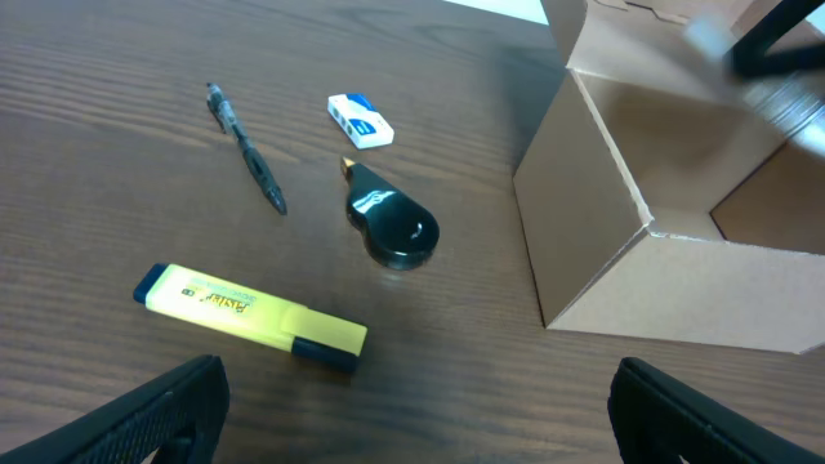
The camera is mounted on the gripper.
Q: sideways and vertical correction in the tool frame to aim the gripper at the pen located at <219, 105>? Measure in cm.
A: left by 14.5 centimeters, up by 2.2 centimeters
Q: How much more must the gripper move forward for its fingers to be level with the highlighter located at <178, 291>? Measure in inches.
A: 4.0 inches
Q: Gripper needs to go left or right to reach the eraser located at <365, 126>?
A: left
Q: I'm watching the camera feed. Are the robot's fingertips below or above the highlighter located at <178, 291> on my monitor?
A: below
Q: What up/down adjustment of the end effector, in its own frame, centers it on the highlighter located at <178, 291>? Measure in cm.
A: down by 4.5 centimeters
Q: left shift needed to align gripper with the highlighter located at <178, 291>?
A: yes
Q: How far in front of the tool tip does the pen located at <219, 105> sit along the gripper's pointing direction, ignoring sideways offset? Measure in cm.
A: 24.6 centimeters
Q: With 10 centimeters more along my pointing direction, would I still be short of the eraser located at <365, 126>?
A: yes
